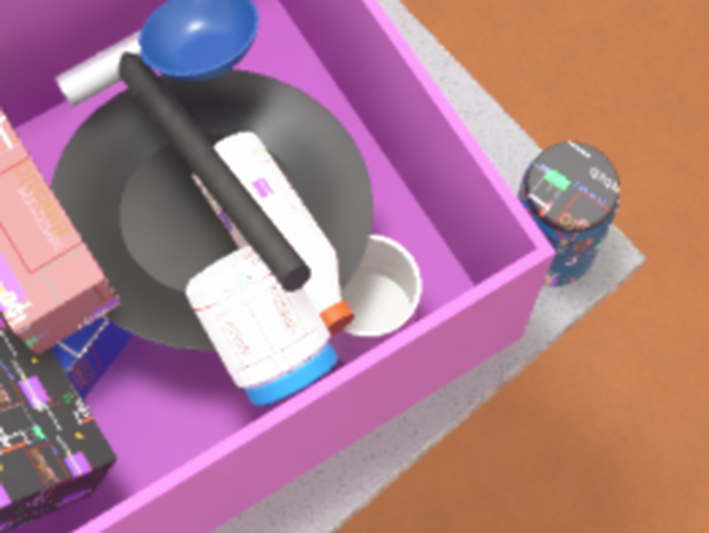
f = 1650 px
At what distance from the camera does the box @ (9, 223) appear? Answer in m. Answer in a sentence.
From the viewpoint of this photo, the box @ (9, 223) is 1.22m away.
The spot at pixel (96, 139) closer than 0.6m to the lens?
no
Estimate depth: the jar @ (572, 206). Answer in m. Answer in a sentence.
The jar @ (572, 206) appears at a camera distance of 1.28m.
The spot at pixel (82, 485) is how far from the camera? Answer in m. Answer in a sentence.
Measured from the camera, the spot at pixel (82, 485) is 1.25m away.
Tell me how far into the scene the spot at pixel (31, 231) sits, measured from the camera. Answer in m. Answer in a sentence.
Measured from the camera, the spot at pixel (31, 231) is 1.22m away.
quick q: the spot at pixel (396, 428) farther from cam than the spot at pixel (418, 328)?
yes
Estimate how far from the lens the spot at pixel (483, 361) is. Answer in m. Answer in a sentence.
The spot at pixel (483, 361) sits 1.38m from the camera.
What's the depth of the spot at pixel (212, 501) in this frame? Answer in m. Answer in a sentence.
The spot at pixel (212, 501) has a depth from the camera of 1.24m.
